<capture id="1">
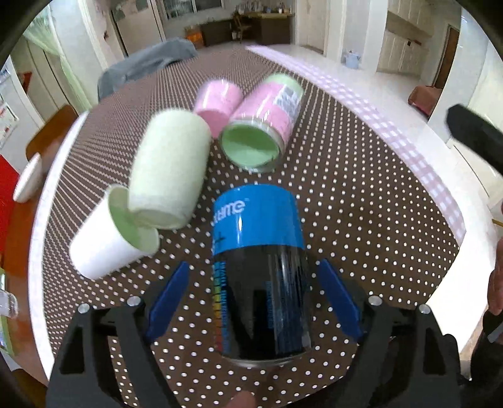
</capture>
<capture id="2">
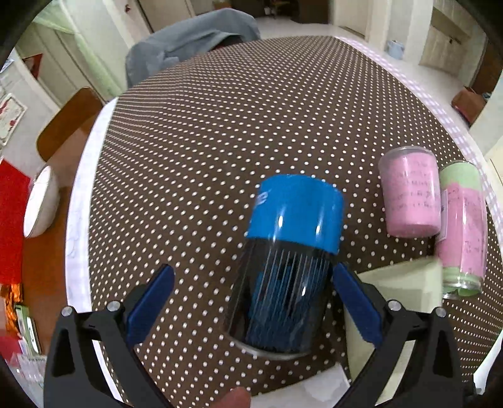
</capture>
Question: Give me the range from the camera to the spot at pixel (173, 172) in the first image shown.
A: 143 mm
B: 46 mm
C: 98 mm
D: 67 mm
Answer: A

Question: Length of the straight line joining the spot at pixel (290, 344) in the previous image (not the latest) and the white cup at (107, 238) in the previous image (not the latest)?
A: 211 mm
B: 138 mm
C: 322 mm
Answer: B

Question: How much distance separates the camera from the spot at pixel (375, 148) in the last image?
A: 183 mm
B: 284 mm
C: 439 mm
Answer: A

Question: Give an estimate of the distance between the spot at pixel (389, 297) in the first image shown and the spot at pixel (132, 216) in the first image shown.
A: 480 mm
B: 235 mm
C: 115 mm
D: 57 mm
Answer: B

